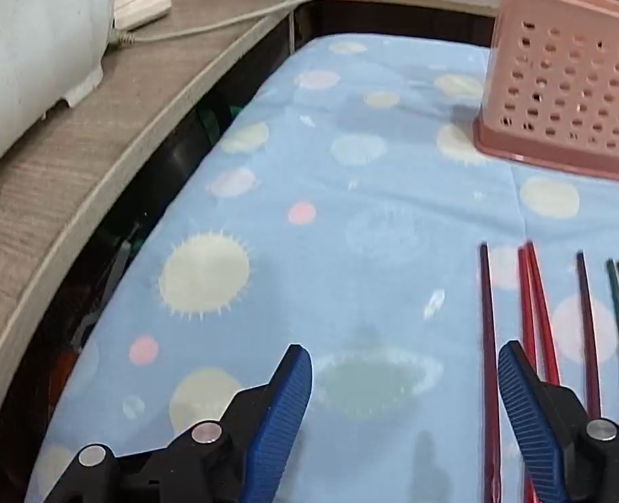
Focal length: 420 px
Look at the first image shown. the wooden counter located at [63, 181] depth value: 24.0 cm
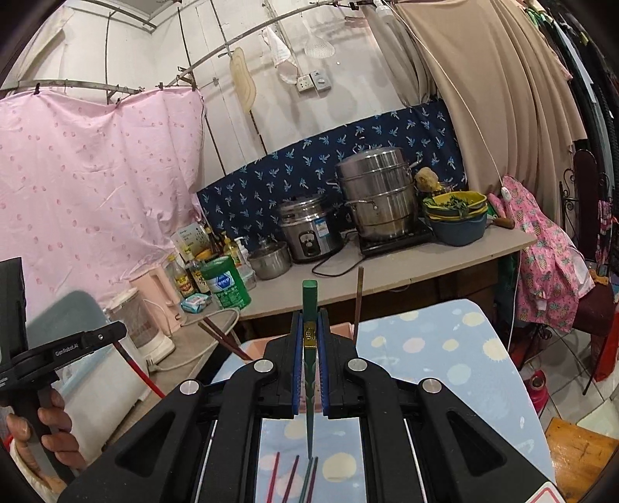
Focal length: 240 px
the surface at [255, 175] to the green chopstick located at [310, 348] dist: 121.0 cm
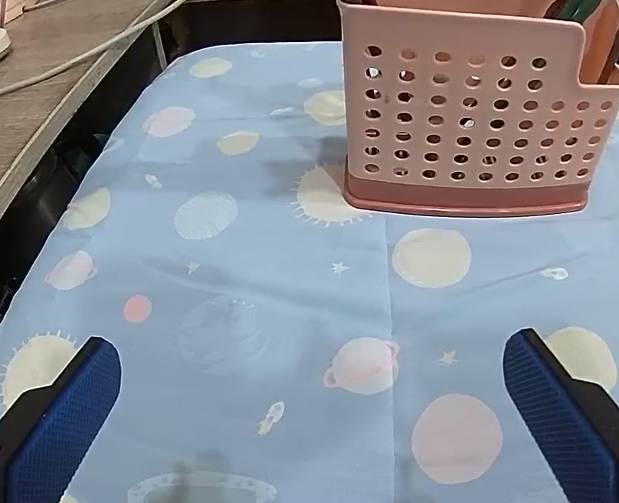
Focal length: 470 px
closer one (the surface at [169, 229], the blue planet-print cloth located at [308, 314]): The blue planet-print cloth located at [308, 314]
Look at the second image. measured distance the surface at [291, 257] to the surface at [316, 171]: 44.2 cm
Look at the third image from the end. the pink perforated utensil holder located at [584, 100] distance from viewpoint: 24.8 cm
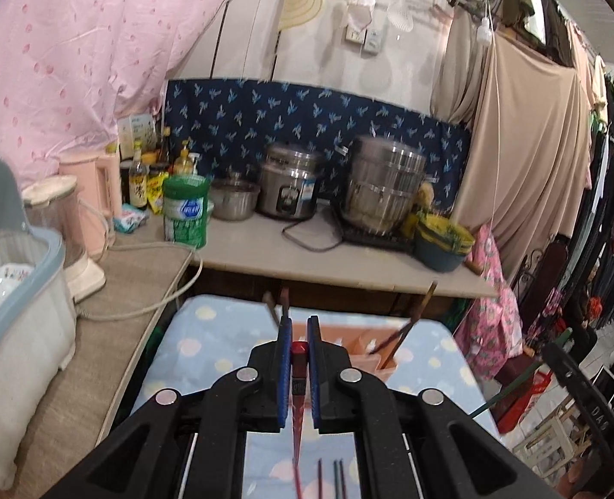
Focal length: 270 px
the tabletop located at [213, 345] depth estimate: 46.5 cm
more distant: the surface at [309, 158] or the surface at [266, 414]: The surface at [309, 158]
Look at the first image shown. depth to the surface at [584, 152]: 28.0 cm
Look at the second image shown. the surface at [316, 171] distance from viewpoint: 112.8 cm
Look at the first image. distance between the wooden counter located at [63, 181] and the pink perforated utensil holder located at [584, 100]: 37.7 cm
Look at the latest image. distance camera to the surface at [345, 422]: 6.1 cm
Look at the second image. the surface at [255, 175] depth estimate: 118.2 cm
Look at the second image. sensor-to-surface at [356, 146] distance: 105.0 cm
